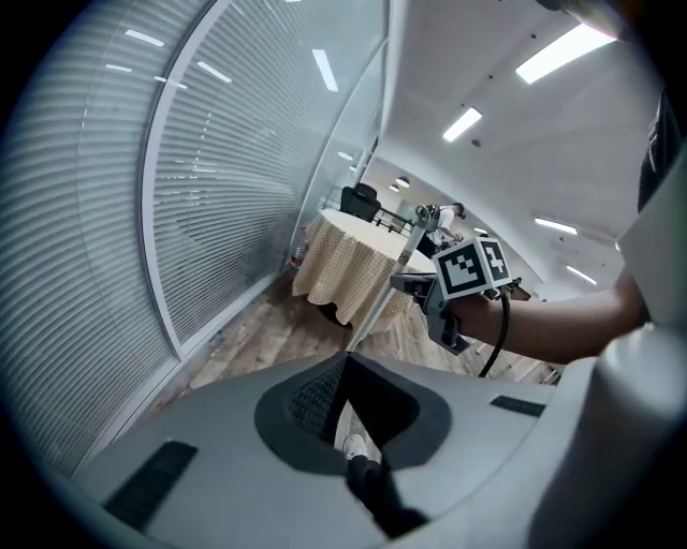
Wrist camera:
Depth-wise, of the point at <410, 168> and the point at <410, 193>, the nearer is the point at <410, 168>.
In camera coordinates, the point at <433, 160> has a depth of 10.7 ft.
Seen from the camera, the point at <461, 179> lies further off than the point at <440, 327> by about 10.1 ft.
